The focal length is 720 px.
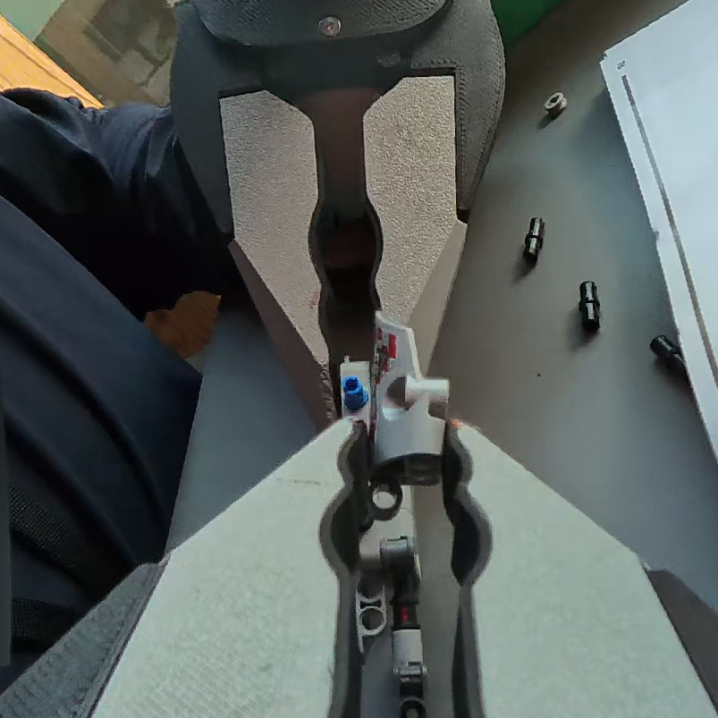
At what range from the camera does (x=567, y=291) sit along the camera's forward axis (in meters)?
0.223

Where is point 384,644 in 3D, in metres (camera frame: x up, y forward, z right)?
(-0.080, 0.189, 0.008)

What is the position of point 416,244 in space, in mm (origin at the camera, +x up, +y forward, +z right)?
(27, 196, 16)

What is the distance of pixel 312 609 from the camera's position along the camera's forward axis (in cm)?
8.5

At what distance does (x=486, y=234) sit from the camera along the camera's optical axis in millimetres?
274

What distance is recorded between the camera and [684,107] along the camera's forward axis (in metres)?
0.221

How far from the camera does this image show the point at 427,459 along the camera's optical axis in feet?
0.434

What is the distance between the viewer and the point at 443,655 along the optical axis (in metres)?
0.172

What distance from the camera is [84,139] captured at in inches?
17.60

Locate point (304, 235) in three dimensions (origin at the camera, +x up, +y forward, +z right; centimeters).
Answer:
(3.0, 20.1, -1.3)

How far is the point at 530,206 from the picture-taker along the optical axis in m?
0.264

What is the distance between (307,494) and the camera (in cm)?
10.8
